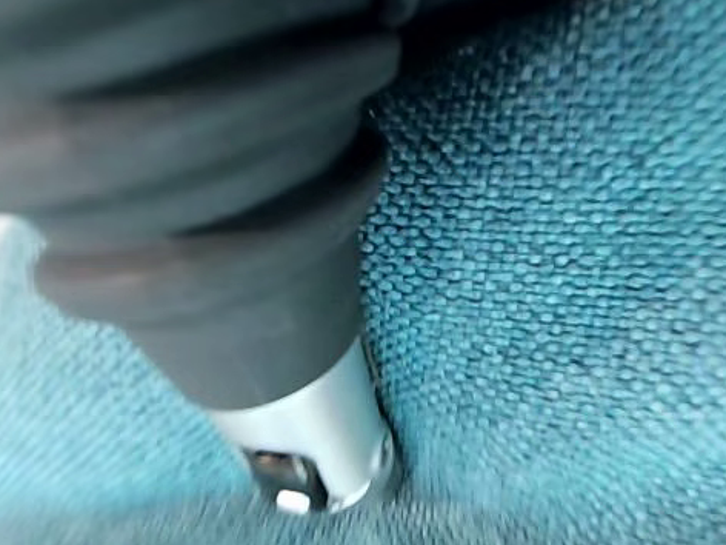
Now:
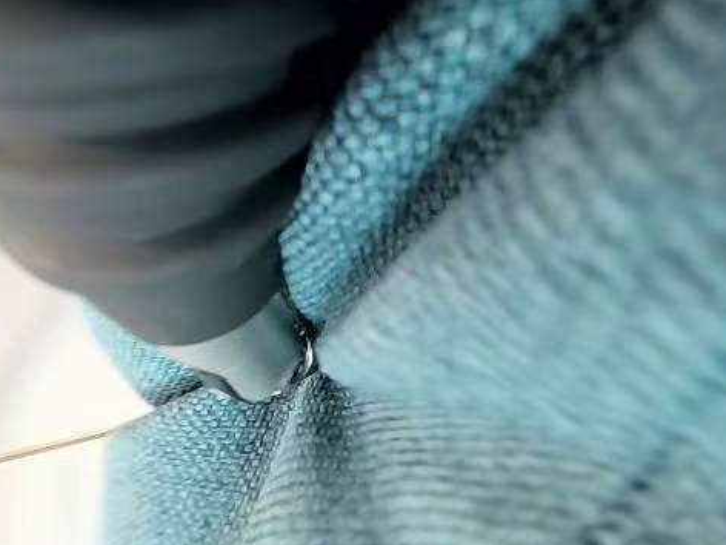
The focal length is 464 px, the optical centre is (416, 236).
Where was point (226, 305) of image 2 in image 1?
on the gripper
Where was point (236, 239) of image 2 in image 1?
on the gripper
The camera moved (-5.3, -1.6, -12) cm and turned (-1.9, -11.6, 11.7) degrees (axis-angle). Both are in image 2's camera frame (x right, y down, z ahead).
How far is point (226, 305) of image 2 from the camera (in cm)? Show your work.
In image 1: it moves with the camera, so can't triangulate
Estimated depth ≈ 6.5 cm
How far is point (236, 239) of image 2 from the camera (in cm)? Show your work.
In image 1: it moves with the camera, so can't triangulate
Estimated depth ≈ 5.6 cm
